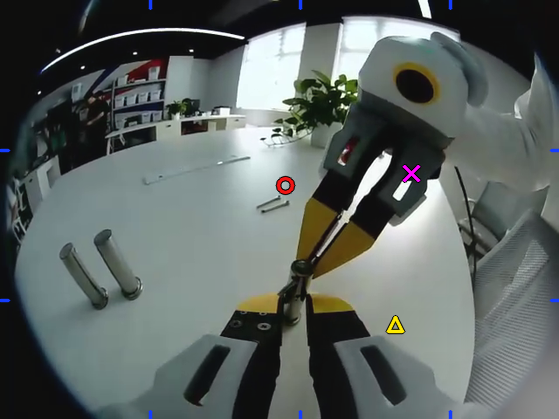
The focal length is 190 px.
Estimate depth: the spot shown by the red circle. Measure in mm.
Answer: 356 millimetres
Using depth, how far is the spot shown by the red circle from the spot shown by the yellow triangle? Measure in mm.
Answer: 295 millimetres
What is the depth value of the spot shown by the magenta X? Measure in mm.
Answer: 102 millimetres
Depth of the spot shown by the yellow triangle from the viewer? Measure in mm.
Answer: 129 millimetres
